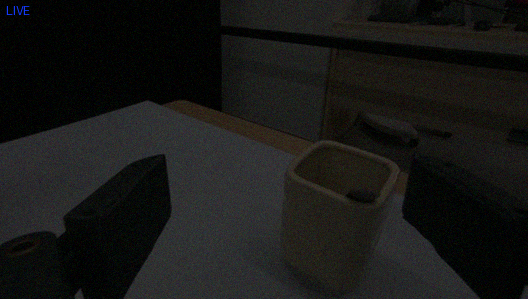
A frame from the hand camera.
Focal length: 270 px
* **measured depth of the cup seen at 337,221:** 200mm
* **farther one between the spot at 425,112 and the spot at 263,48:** the spot at 263,48
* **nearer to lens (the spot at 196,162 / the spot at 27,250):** the spot at 27,250
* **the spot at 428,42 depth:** 1082mm
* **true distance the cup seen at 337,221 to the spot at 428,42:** 1174mm
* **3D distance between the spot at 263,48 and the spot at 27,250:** 1673mm
